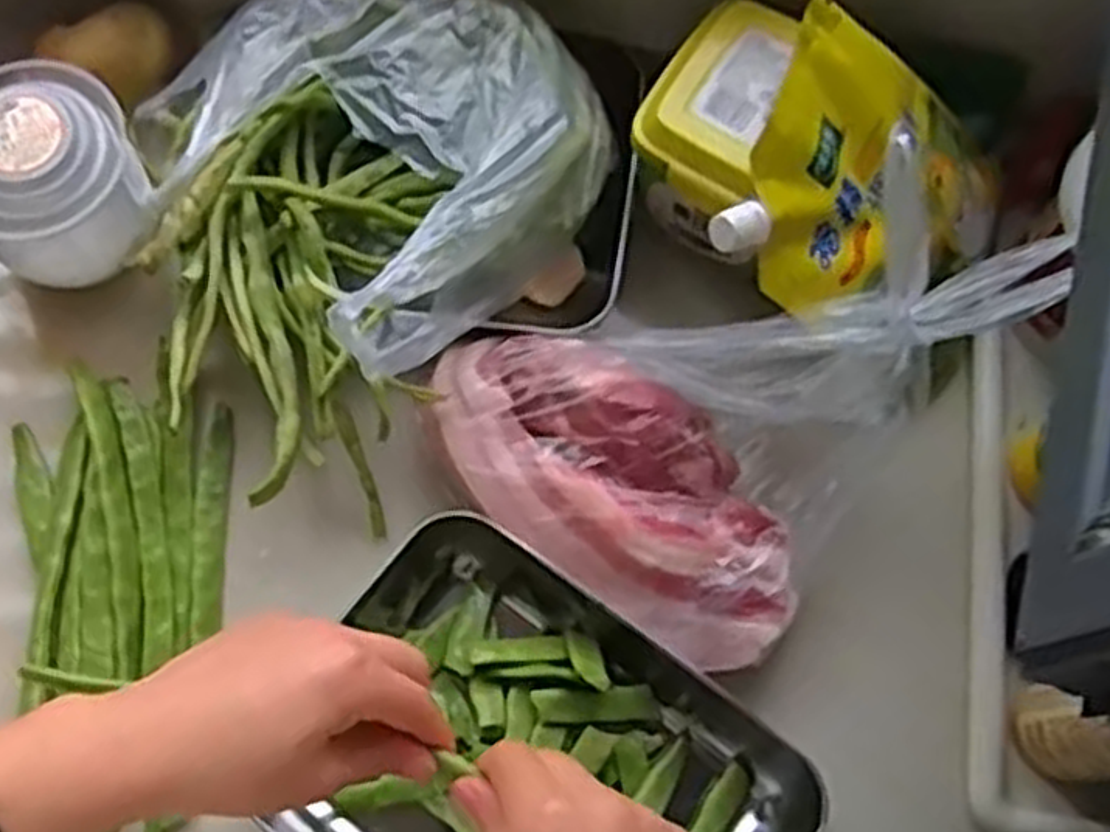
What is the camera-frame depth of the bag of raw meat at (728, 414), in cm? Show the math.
Edges: (908, 124), (548, 562)
Physical span parallel to the image plane ~ 29.2 cm
Apparent span = sqrt((908 - 548)**2 + (562 - 124)**2) = 567 px
Focal length ~ 1100 px
Depth = focal length * physical span / apparent span = 1100 * 29.2 / 567 = 56.6 cm
